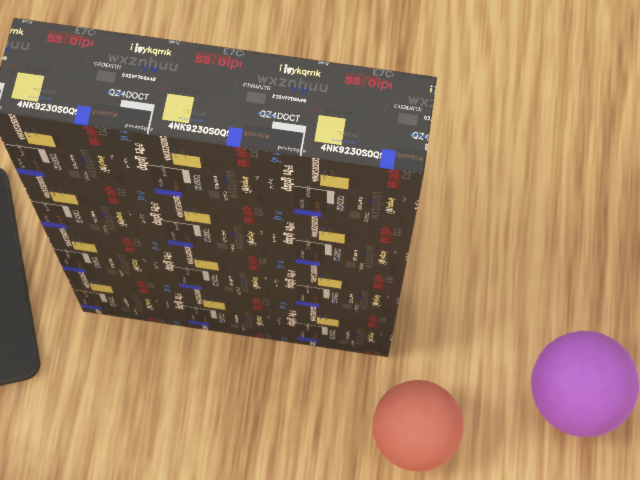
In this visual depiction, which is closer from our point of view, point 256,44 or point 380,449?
point 380,449

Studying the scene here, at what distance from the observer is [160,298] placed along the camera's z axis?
34.02 inches

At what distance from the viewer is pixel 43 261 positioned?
929 millimetres

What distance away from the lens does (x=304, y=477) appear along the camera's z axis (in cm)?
87.8

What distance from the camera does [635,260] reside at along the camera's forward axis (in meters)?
0.934

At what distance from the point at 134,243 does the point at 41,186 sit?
77 millimetres

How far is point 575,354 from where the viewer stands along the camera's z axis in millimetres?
843

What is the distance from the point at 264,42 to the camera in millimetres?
992

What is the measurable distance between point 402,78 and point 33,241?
376mm

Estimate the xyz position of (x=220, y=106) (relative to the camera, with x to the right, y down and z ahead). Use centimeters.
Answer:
(-4.6, -6.2, 64.3)

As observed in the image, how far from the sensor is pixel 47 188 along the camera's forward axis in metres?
0.721

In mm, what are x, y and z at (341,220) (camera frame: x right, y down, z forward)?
(11, -10, 700)

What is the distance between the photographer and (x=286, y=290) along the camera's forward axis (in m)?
0.813

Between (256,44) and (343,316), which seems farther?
(256,44)

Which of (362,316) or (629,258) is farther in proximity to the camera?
(629,258)

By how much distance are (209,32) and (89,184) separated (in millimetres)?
315

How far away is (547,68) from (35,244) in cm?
38.0

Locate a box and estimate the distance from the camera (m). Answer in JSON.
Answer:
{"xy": [219, 181], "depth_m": 0.677}
